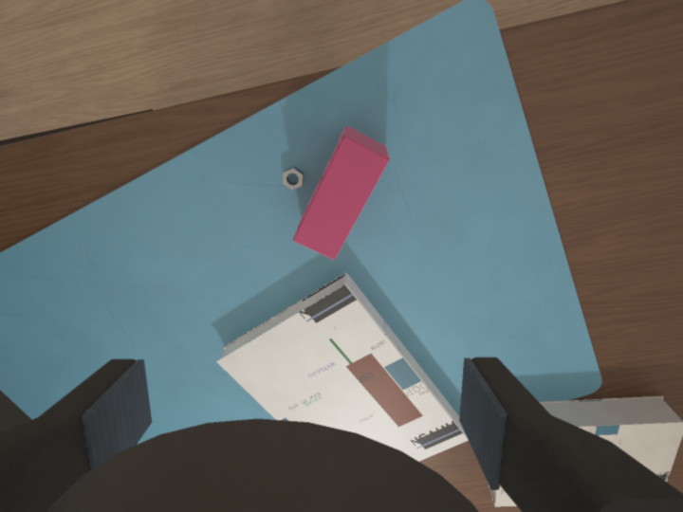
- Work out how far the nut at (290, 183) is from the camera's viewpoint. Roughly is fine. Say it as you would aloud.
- Thirty-four centimetres.
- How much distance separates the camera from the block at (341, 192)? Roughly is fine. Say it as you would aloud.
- Twenty-nine centimetres.
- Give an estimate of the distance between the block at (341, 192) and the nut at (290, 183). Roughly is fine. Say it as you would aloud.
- Seven centimetres.
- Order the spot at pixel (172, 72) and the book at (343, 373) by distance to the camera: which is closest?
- The book at (343, 373).
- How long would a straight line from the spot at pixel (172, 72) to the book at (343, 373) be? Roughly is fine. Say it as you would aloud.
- One hundred one centimetres.
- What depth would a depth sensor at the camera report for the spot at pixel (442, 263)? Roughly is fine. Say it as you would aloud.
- Thirty-seven centimetres.
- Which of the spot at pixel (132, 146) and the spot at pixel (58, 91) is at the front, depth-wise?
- The spot at pixel (132, 146).
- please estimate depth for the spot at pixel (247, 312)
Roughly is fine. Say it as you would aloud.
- Forty-one centimetres.
